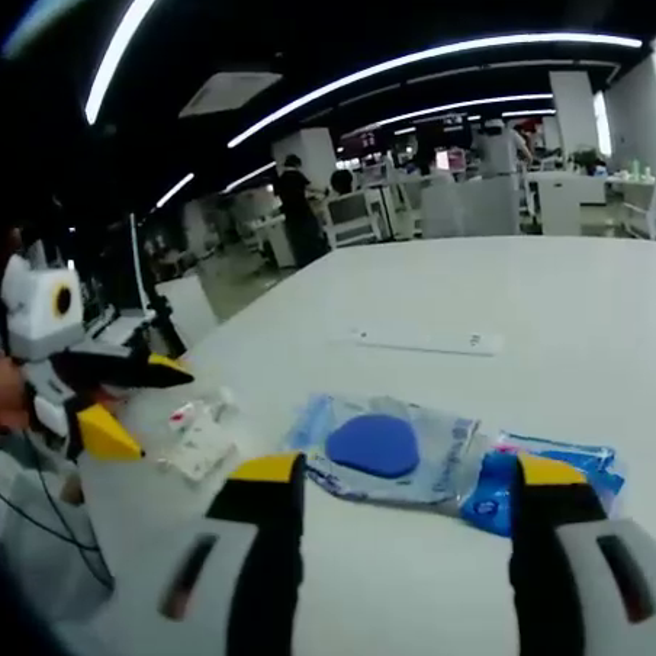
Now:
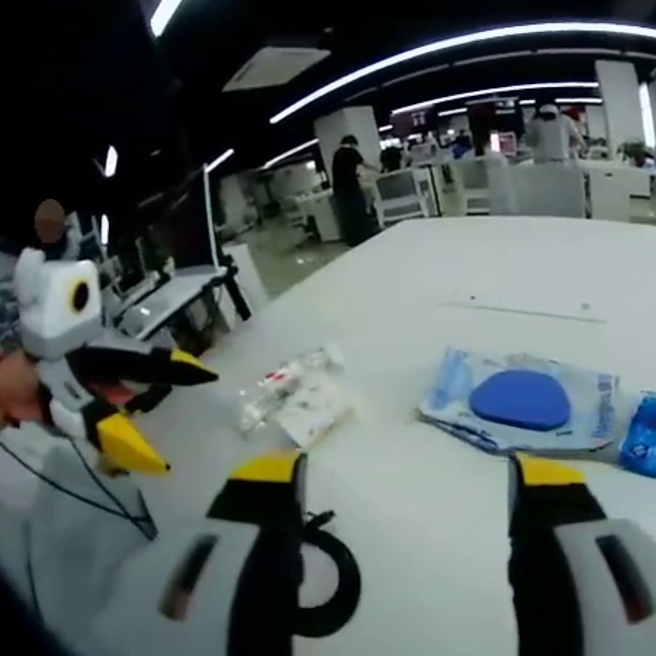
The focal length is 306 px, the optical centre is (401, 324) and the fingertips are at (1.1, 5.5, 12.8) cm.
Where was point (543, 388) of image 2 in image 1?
[395, 434]
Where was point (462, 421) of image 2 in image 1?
[314, 464]
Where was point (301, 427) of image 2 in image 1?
[188, 464]
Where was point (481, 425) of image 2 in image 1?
[330, 469]
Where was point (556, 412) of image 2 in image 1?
[401, 461]
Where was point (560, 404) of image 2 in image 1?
[408, 451]
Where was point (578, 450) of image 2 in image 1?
[414, 502]
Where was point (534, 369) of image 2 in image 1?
[392, 413]
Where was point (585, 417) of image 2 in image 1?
[430, 467]
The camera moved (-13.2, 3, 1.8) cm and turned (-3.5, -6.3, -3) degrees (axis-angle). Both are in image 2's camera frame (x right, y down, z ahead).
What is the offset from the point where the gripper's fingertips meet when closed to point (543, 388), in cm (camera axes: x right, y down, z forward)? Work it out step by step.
Same point in image 1: (395, 434)
Lens distortion: too large to triangulate
Depth ~ 30.2 cm
Right of the camera ~ 15.4 cm
Down from the camera ~ 6.9 cm
Offset = (right, down, depth) - fingertips = (15.4, 6.9, 30.2) - (1.1, 5.5, 12.8) = (14.3, 1.4, 17.4) cm
If I closed now, would that point be between the fingertips? no
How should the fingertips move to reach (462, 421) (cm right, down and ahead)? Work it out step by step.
Same point in image 1: (314, 464)
Lens distortion: too large to triangulate
Depth ~ 30.0 cm
Right of the camera ~ 6.2 cm
Down from the camera ~ 10.0 cm
Offset = (right, down, depth) - fingertips = (6.2, 10.0, 30.0) - (1.1, 5.5, 12.8) = (5.1, 4.5, 17.2) cm
If I closed now, would that point be between the fingertips? no
